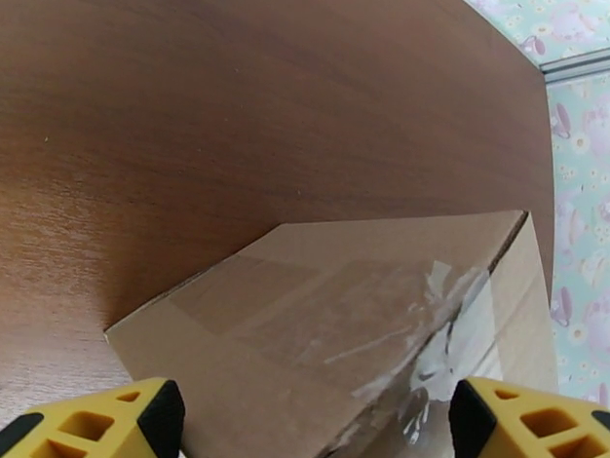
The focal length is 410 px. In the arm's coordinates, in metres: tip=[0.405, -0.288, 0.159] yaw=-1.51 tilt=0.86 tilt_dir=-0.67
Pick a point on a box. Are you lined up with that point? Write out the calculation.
Box: at (318, 353)
Where the gripper would land, going straight down: (326, 392)
Error right in the picture ~ 0.011 m
Error up in the picture ~ 0.004 m
Picture right, in the arm's axes = (cos(yaw), sin(yaw)) = (cos(-1.51), sin(-1.51)) = (0.061, -0.998)
Picture up, in the arm's axes = (-sin(yaw), cos(yaw)) = (0.998, 0.061)
Move = error right * picture right + error up * picture up = 0.011 * (0.061, -0.998) + 0.004 * (0.998, 0.061) = (0.005, -0.011) m
Target = tip + move = (0.405, -0.288) + (0.005, -0.011) = (0.410, -0.299) m
Length of the move = sqrt(0.005**2 + (-0.011)**2) = 0.012 m
Lined up (within 0.02 m)? 0.012 < 0.02, so yes
